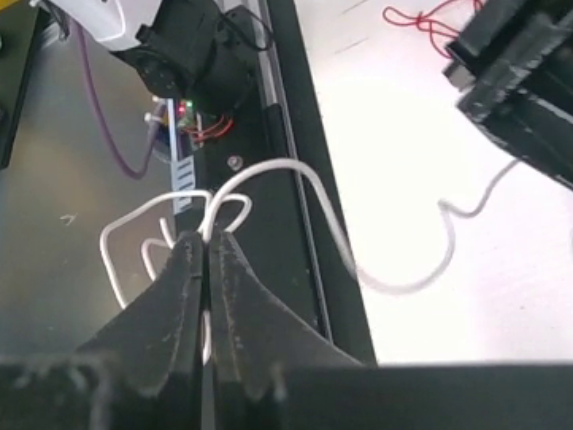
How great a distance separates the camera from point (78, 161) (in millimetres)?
698

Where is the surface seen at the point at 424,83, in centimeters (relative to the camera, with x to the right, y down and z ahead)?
(10.7, -10.3, 49.2)

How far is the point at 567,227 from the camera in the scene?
0.406 m

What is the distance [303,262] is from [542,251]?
169mm

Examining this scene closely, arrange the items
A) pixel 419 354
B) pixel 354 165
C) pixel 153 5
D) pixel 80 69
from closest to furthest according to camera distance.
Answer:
pixel 419 354, pixel 153 5, pixel 354 165, pixel 80 69

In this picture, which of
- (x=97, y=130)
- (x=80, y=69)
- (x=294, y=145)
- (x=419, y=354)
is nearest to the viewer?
(x=419, y=354)

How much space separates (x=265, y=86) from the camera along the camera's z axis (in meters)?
0.572

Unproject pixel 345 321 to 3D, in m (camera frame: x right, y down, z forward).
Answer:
(0.041, 0.076, 0.462)

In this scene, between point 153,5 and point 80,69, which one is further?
point 80,69

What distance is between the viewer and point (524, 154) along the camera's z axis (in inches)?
8.89

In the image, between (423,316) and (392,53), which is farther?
(392,53)

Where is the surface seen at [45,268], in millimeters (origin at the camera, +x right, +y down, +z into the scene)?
(-266, 60, 663)

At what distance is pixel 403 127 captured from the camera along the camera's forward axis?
1.603 ft

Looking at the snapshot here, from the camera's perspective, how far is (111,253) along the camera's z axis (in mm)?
617

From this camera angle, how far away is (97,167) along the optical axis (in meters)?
0.673

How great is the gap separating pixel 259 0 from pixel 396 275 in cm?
32.8

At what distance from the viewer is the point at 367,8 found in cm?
54.7

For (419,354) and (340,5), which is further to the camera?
(340,5)

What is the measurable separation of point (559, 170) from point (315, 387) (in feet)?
0.708

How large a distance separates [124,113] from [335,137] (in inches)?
11.14

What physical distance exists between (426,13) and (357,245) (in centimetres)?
20.1

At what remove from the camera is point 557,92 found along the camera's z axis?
0.214m

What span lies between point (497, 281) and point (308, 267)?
13.9 centimetres
